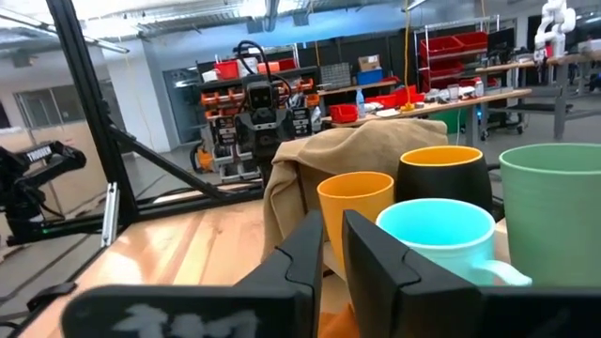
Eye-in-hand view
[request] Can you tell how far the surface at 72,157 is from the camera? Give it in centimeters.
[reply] The surface at 72,157 sits about 75.7 cm away.
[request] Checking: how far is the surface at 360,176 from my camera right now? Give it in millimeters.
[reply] Looks like 344 mm.
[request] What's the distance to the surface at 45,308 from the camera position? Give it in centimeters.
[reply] It's 43.9 cm away.
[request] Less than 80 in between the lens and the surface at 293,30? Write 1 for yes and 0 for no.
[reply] 0
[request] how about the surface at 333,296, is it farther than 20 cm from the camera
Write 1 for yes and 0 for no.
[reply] 1
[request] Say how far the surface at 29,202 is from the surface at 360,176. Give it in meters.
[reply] About 0.779 m apart.
